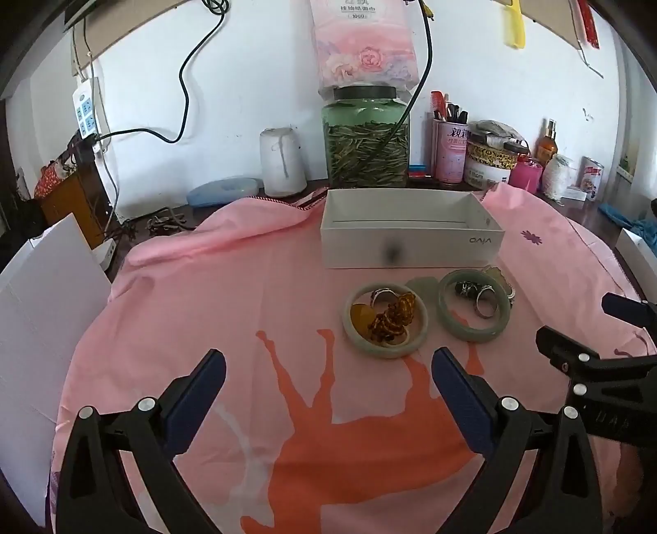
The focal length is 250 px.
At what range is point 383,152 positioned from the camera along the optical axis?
11.66 inches

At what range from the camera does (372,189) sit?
288 mm

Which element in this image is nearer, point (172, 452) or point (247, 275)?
point (172, 452)

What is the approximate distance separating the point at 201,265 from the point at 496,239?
33.1 cm

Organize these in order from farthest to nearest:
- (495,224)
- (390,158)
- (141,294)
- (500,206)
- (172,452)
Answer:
(500,206)
(390,158)
(141,294)
(495,224)
(172,452)

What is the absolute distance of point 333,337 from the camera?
19.2 centimetres

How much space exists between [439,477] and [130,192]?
0.689 metres

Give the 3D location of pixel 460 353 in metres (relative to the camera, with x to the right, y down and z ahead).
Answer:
(0.100, 0.056, 0.168)

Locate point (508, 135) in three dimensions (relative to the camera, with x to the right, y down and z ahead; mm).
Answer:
(312, -251, 303)

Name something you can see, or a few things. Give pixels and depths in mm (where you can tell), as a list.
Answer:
- green glass jar [366, 138]
- amber bead bracelet [392, 316]
- open white cardboard box [411, 234]: 218 mm

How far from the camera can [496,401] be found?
0.064 meters

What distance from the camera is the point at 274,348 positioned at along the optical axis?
189 mm

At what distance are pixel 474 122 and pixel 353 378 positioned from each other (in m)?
0.511

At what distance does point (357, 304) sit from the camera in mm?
202

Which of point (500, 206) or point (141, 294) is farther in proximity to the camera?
point (500, 206)

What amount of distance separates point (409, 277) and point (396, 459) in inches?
6.42

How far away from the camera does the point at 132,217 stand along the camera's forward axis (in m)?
0.463

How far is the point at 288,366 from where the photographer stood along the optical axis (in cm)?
17.6
